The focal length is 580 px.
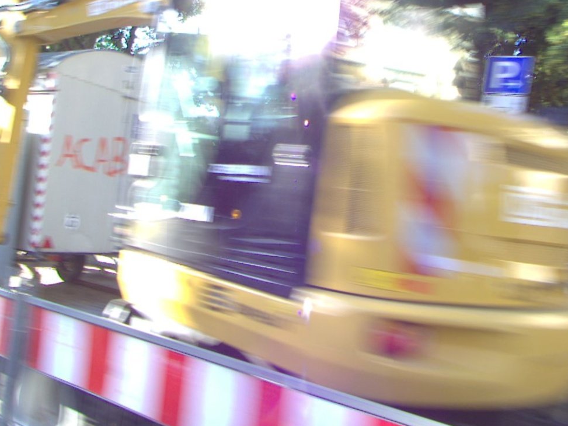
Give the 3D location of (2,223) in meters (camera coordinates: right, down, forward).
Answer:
(-2.36, 0.08, 4.88)

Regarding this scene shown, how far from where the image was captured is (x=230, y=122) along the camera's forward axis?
242 centimetres

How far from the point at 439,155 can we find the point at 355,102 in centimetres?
36

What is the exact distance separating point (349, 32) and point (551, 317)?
129 cm

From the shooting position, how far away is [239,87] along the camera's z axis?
245 centimetres

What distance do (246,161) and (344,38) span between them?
0.61m

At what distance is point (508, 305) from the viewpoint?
2.11m

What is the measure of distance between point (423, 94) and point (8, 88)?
3.82m

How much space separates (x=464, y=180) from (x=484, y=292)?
401 mm

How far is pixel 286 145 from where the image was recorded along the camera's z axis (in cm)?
220

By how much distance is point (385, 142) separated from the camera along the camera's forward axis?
2.02 metres

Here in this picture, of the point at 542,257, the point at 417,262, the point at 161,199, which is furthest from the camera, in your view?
the point at 161,199

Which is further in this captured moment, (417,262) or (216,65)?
(216,65)

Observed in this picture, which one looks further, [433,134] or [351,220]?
[351,220]

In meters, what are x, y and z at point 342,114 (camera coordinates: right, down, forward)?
(0.22, -0.35, 2.13)

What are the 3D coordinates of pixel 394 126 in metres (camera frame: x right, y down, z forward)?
(0.39, -0.29, 2.02)

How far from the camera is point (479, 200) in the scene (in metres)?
2.05

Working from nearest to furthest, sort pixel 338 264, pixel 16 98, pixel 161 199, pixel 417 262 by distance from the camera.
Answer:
pixel 417 262 < pixel 338 264 < pixel 161 199 < pixel 16 98

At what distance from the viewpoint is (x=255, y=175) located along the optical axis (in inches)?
90.5

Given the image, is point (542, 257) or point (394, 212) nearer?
point (394, 212)

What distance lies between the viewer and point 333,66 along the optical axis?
2.02 m

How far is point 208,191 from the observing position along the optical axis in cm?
253

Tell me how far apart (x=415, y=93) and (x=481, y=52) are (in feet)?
1.25
